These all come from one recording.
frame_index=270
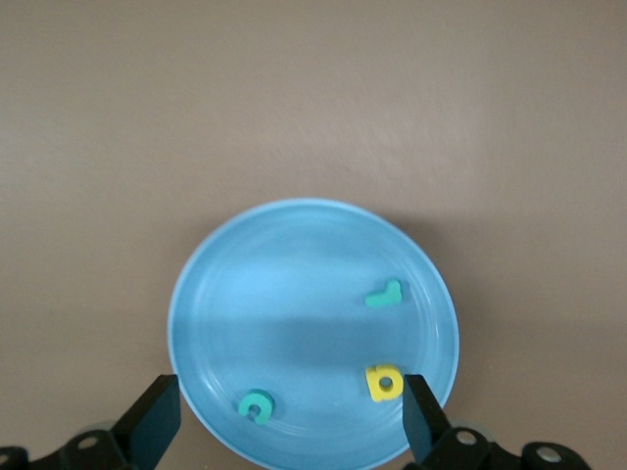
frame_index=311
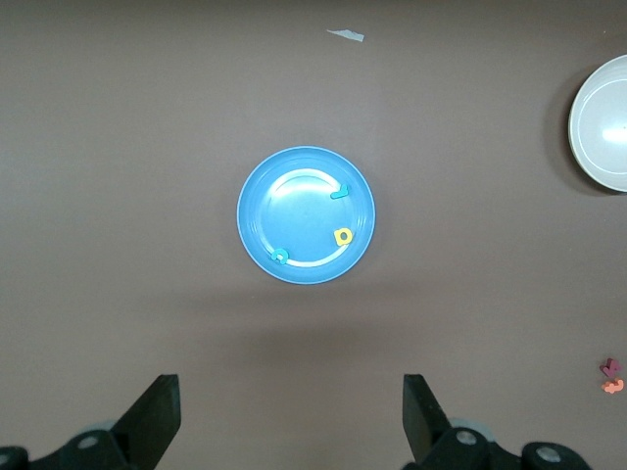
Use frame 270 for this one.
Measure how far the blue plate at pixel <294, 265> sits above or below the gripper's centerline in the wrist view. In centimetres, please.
3.5cm up in the wrist view.
